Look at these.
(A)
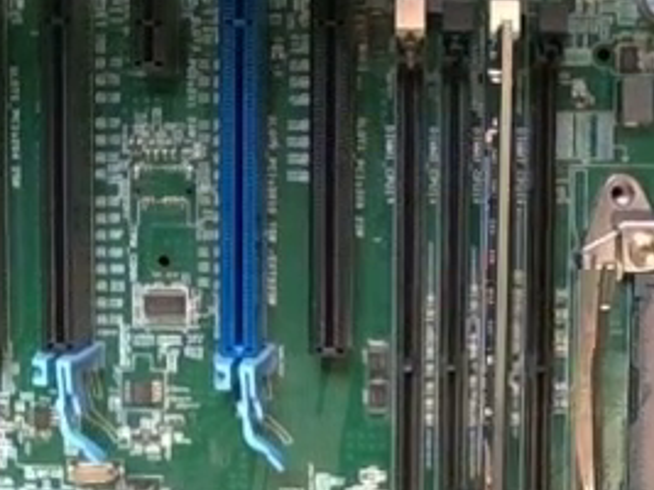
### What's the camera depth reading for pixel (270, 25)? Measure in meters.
The camera is separated from pixel (270, 25) by 0.224m.

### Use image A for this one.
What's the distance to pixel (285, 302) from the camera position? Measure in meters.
Looking through the camera, pixel (285, 302) is about 0.231m away.

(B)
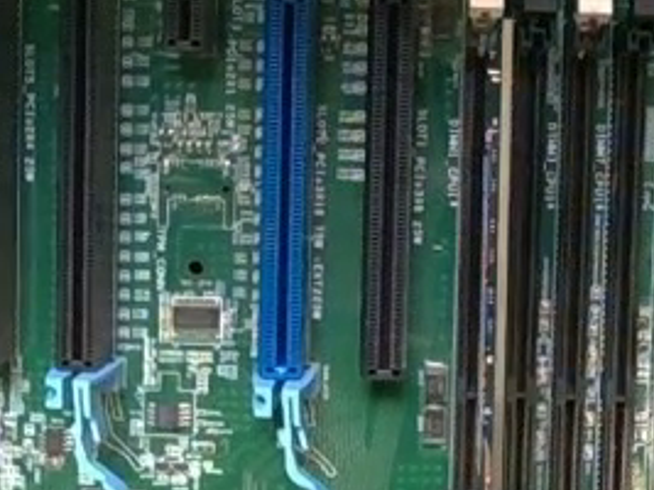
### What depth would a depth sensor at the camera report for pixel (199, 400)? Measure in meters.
Pixel (199, 400) is at a depth of 0.209m.

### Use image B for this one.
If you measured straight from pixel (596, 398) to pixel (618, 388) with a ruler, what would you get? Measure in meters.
Measured point to point, pixel (596, 398) and pixel (618, 388) are 0.005m apart.

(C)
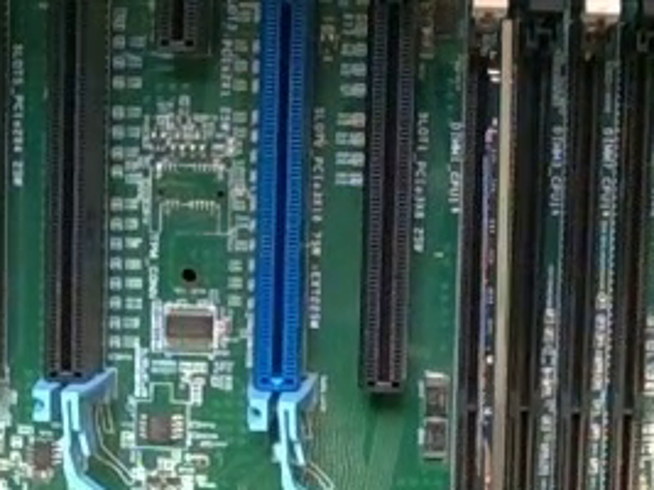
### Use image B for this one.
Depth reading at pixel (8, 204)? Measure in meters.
The estimated depth of pixel (8, 204) from the camera is 0.205m.

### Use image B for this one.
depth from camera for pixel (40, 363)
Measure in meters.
Pixel (40, 363) is at a depth of 0.211m.

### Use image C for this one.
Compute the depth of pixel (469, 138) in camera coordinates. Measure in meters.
From where the picture was taken, pixel (469, 138) is about 0.188m away.

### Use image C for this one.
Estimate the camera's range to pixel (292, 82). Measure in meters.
Seen from the camera, pixel (292, 82) lies at a depth of 0.185m.

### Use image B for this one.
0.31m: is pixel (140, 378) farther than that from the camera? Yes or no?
no

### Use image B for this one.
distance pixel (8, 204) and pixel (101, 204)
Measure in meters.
The distance separating pixel (8, 204) and pixel (101, 204) is roughly 0.019m.

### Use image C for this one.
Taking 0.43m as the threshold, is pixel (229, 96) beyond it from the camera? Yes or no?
no

